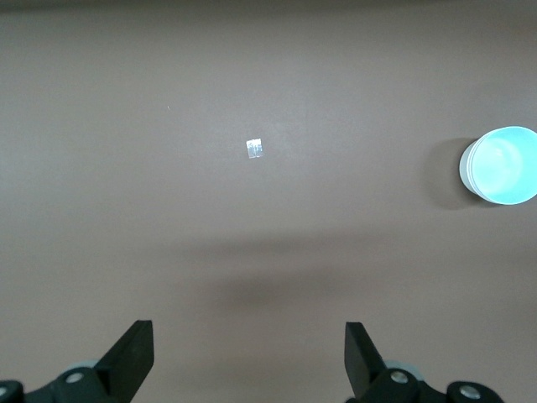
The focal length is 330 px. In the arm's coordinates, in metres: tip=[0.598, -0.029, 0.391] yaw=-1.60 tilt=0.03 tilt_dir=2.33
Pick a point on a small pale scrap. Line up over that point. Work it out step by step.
Small pale scrap: at (254, 146)
Where the gripper would land: (270, 215)
Offset right in the image ~ -0.025 m
Offset up in the image ~ 0.119 m
Image right, in the arm's axes = (cos(yaw), sin(yaw)) = (cos(-1.60), sin(-1.60)) = (-0.029, -1.000)
Image up, in the arm's axes = (-sin(yaw), cos(yaw)) = (1.000, -0.029)
Move = offset right * image right + offset up * image up = -0.025 * (-0.029, -1.000) + 0.119 * (1.000, -0.029) = (0.120, 0.022) m
Goal = tip + move = (0.598, -0.029) + (0.120, 0.022) = (0.718, -0.007) m
Distance to move = sqrt(0.120**2 + 0.022**2) = 0.122 m
Lined up before moving (within 0.02 m)? 0.122 >= 0.02, so no
